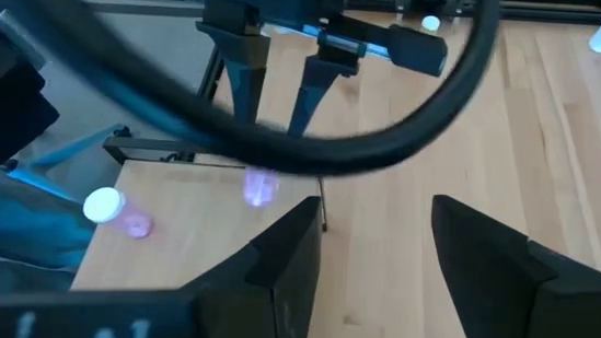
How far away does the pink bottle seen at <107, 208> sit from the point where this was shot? 26.6 cm
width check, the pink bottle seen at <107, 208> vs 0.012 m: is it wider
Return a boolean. true
